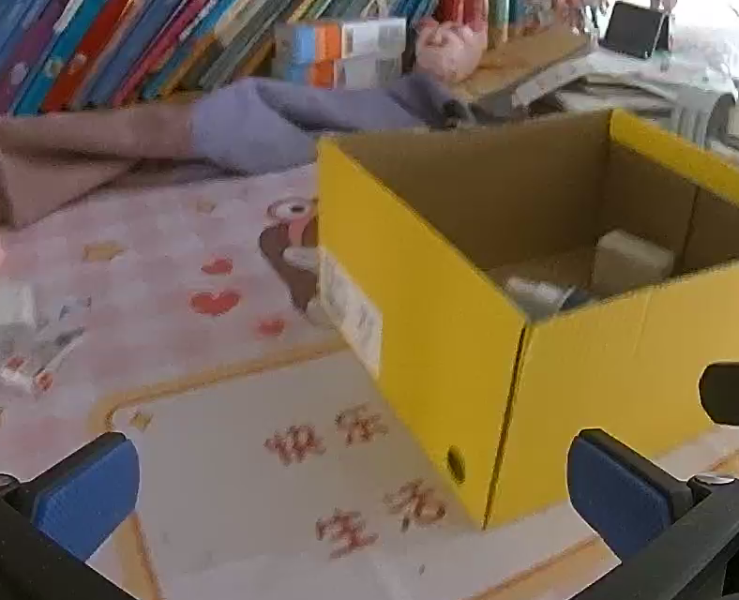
1. How far back from the lens is point x=27, y=238? Reply in plain English.
The estimated depth of point x=27, y=238 from the camera is 55.0 centimetres.
2. Now find how far point x=403, y=183 is from point x=27, y=238. Reply in plain English.
Taking depth into account, point x=27, y=238 and point x=403, y=183 are 33.1 centimetres apart.
3. closest to cam between point x=565, y=353 and point x=20, y=418? Reply in plain English.
In this photo, of point x=565, y=353 and point x=20, y=418, the one closer to the camera is point x=565, y=353.
4. Is point x=283, y=268 located more distant from the camera compared to point x=373, y=402?
Yes
